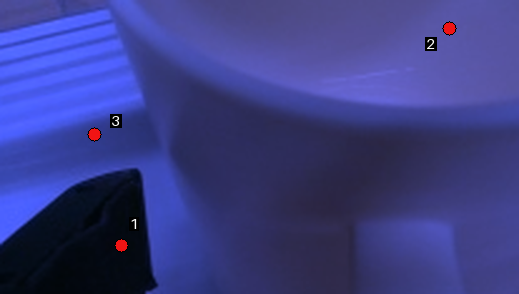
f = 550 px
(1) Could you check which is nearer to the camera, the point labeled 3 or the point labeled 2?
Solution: point labeled 2
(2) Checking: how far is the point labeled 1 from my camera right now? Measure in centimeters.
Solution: 8.6
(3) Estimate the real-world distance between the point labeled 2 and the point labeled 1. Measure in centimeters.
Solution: 9.0
